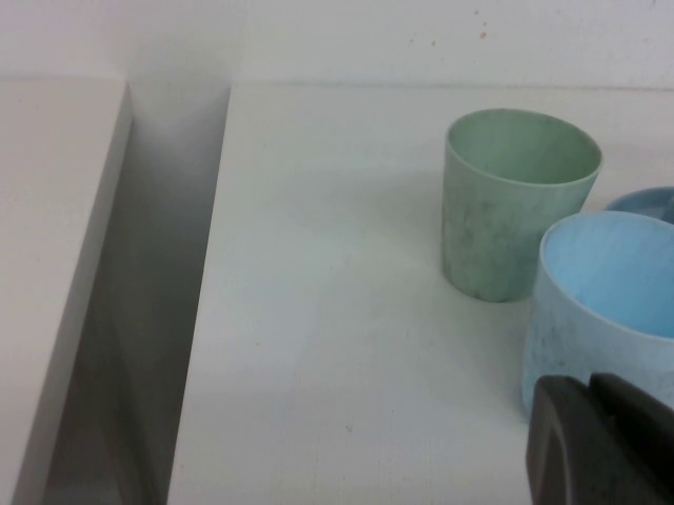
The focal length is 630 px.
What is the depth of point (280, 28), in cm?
57.8
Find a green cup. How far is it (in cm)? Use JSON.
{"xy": [520, 167], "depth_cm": 37.6}
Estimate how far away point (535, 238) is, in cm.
32.8
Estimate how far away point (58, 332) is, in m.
0.351
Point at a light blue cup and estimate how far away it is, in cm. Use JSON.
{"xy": [597, 257], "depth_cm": 30.1}
